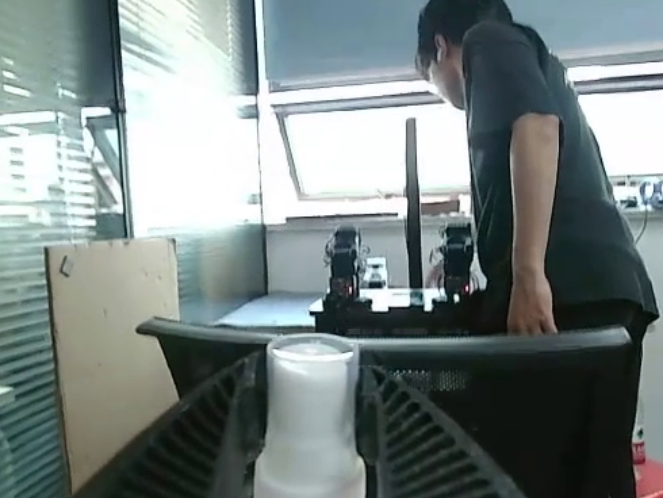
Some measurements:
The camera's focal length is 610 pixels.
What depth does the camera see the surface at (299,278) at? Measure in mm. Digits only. 2308
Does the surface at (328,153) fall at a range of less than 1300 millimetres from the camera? no
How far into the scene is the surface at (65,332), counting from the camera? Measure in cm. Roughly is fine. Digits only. 111
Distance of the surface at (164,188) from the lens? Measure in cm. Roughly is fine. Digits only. 150
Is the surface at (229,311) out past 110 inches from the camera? no
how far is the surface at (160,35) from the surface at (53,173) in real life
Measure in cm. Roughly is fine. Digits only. 55
